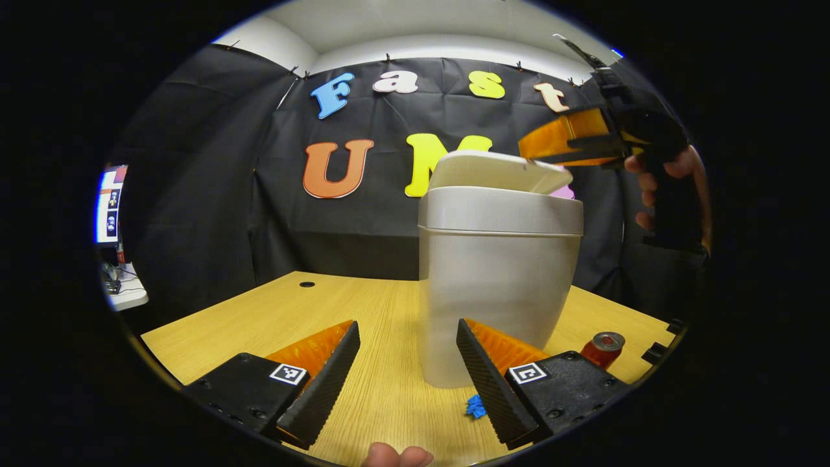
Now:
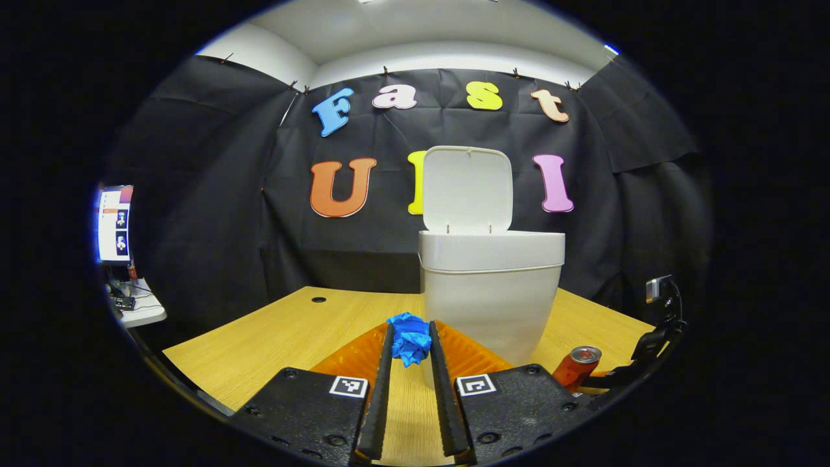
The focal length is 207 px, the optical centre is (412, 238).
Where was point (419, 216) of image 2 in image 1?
[416, 199]
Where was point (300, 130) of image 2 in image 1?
[297, 112]
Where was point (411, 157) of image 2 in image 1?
[410, 139]
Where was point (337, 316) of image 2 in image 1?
[325, 303]
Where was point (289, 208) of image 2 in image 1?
[281, 190]
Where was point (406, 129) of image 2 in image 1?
[406, 112]
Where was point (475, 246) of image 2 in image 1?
[488, 201]
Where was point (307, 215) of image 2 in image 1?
[299, 196]
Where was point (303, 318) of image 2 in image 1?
[289, 304]
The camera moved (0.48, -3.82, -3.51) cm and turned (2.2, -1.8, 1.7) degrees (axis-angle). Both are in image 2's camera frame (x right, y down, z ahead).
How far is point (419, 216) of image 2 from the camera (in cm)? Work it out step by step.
Same point in image 1: (416, 199)
Lens distortion: small
Corrected for the turn = (416, 199) rotated by (-2.2, 1.8, -1.7) degrees = (421, 207)
Disparity in y = 207 - 216 = -9 px, too small to triangulate
Depth: about 77.5 cm
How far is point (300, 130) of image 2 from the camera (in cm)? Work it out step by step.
Same point in image 1: (297, 112)
Lens distortion: too large to triangulate
Depth: about 80.2 cm
